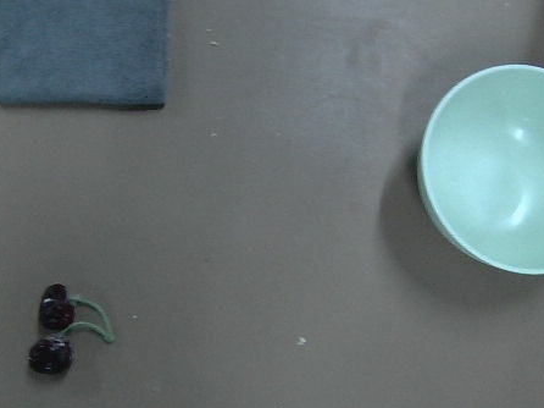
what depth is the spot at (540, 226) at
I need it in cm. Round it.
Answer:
39
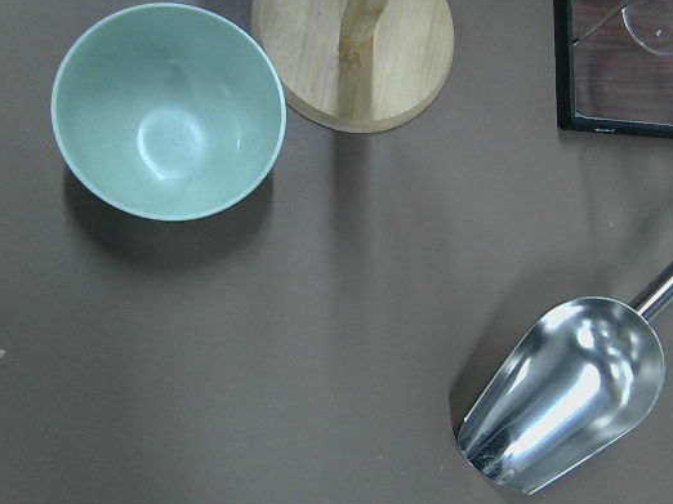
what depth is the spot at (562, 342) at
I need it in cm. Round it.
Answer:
42
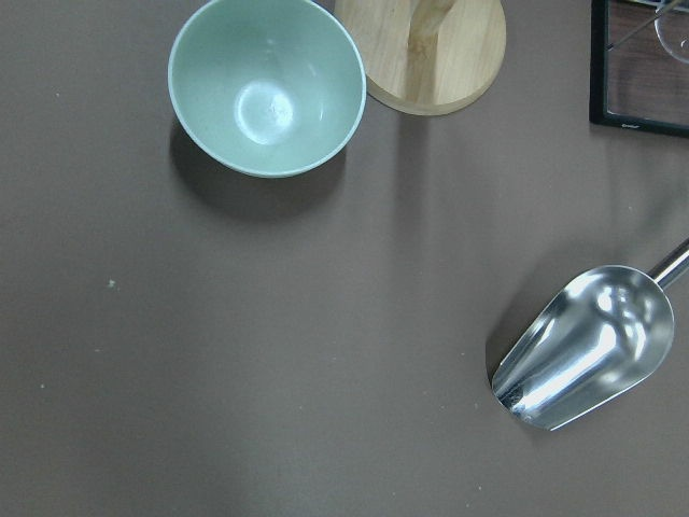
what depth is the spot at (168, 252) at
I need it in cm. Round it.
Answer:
37
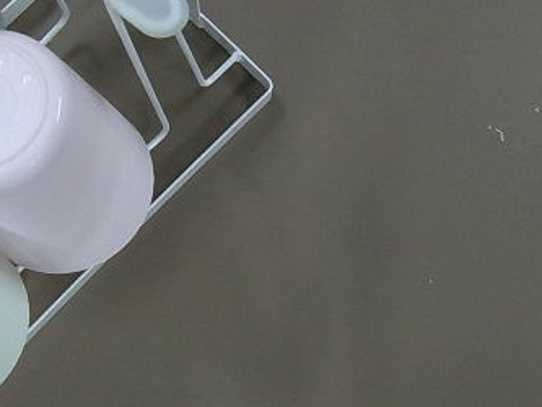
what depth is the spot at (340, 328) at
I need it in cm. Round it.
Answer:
39
